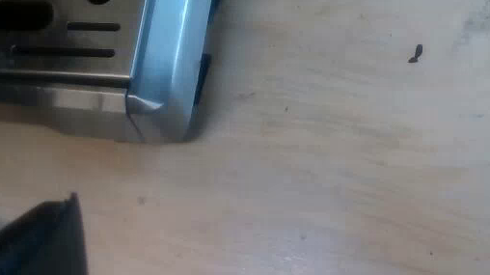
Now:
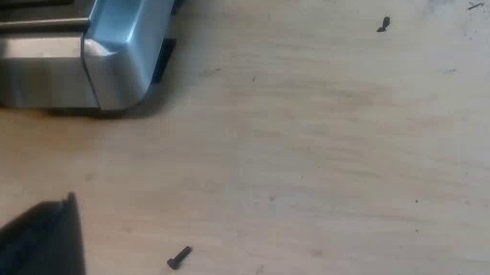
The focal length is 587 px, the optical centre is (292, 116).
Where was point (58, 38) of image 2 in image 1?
[103, 95]
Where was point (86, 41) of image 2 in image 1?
[130, 98]
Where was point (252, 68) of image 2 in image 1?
[285, 94]
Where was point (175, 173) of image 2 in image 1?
[215, 202]
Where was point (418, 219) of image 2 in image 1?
[432, 273]
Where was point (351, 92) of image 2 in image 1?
[379, 130]
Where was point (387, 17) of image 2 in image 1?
[420, 45]
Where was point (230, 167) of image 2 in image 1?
[264, 202]
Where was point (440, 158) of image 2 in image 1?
[458, 213]
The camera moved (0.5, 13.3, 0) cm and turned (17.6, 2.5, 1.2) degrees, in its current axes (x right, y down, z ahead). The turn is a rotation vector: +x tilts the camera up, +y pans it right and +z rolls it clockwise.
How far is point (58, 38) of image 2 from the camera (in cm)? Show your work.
Match in image 1: (103, 95)
Lens distortion: small
Without the rotation = (103, 95) rotated by (-17.6, -2.5, -1.2) degrees = (68, 285)
Parallax in y = 285 - 38 = 247 px
Pixels from centre = 285 - 116 = 169 px
Depth = (focal length × move down - pixels from centre × move ahead) / parallax = (587 × 13.3 - 169 × 0) / 247 = (7807.1 - 0) / 247 = 7807.1 / 247 = 31.6 cm
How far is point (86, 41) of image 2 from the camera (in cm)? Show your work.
Match in image 1: (130, 98)
Lens distortion: small
Without the rotation = (130, 98) rotated by (-17.6, -2.5, -1.2) degrees = (96, 288)
Parallax in y = 288 - 41 = 247 px
Pixels from centre = 288 - 116 = 172 px
Depth = (focal length × move down - pixels from centre × move ahead) / parallax = (587 × 13.3 - 172 × 0) / 247 = (7807.1 - 0) / 247 = 7807.1 / 247 = 31.6 cm
